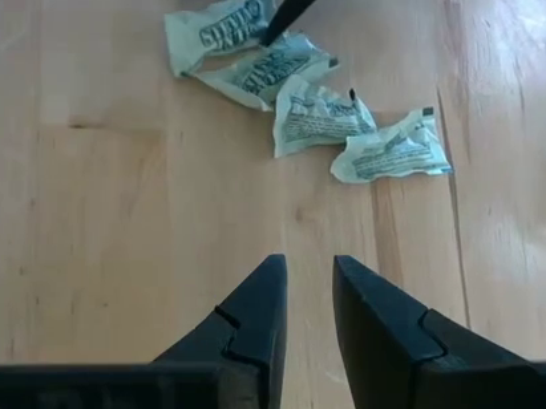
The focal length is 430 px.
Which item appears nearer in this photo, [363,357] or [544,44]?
[363,357]

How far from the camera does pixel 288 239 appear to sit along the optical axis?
0.176 m

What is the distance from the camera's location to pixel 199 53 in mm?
170

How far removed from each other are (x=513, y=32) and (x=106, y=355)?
256 millimetres

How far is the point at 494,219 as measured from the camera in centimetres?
21.1

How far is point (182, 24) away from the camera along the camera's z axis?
17.1 cm

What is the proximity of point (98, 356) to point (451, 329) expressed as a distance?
12.2 centimetres

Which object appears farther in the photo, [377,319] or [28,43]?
[28,43]

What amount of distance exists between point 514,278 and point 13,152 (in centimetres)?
22.2

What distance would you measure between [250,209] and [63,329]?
3.09 inches

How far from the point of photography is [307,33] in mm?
195

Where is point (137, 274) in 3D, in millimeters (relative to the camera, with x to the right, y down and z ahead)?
(-48, 25, 156)

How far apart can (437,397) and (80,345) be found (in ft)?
0.420

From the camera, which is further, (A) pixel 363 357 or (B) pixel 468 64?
(B) pixel 468 64

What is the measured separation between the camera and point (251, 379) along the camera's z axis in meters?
0.053

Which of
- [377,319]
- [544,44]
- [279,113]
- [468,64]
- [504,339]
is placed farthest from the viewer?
[544,44]

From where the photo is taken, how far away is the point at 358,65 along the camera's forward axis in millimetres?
201

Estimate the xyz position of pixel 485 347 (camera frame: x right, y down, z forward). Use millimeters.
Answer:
(31, 21, 62)

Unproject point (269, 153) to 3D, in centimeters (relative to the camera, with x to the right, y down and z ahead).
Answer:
(-0.2, -2.1, 18.0)

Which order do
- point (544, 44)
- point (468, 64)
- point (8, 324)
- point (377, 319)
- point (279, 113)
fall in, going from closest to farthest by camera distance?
1. point (377, 319)
2. point (8, 324)
3. point (279, 113)
4. point (468, 64)
5. point (544, 44)

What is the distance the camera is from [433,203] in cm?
20.1

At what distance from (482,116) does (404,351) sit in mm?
192

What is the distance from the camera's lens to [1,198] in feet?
0.480
